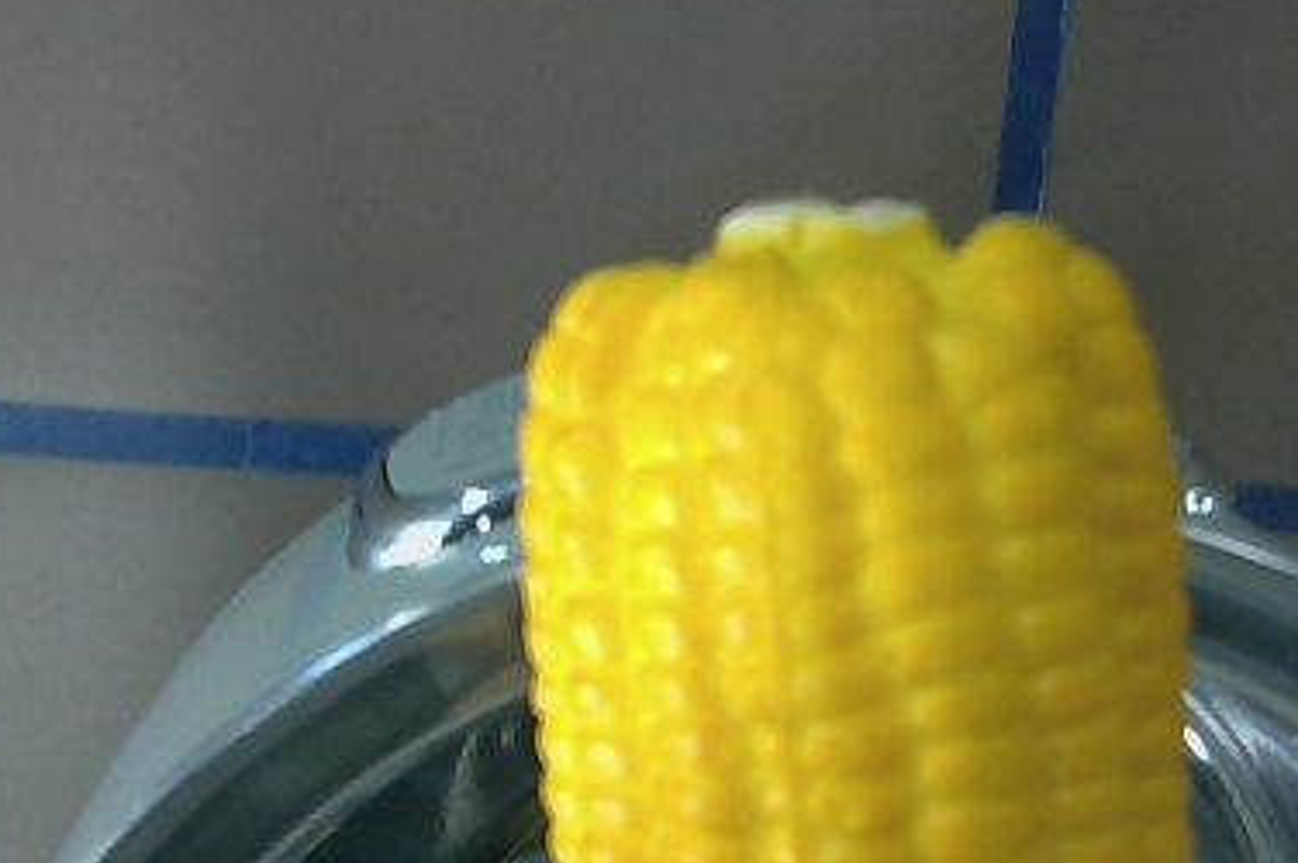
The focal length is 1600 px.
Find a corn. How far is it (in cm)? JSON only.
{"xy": [850, 509], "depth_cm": 10.8}
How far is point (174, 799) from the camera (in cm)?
18.0
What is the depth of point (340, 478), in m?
0.311
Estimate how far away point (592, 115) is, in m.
0.305
